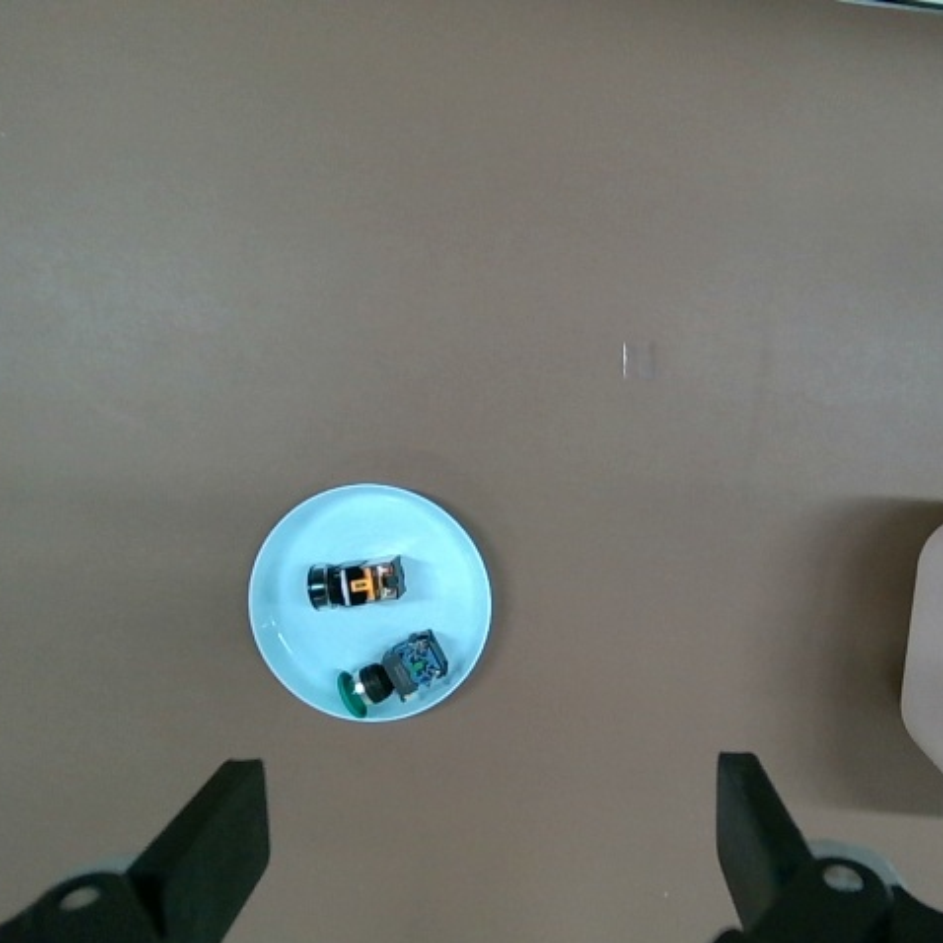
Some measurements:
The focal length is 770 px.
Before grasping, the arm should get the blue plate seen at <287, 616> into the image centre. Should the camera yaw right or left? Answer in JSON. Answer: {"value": "left"}
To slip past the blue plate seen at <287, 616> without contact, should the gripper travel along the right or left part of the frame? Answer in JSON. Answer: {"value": "right"}
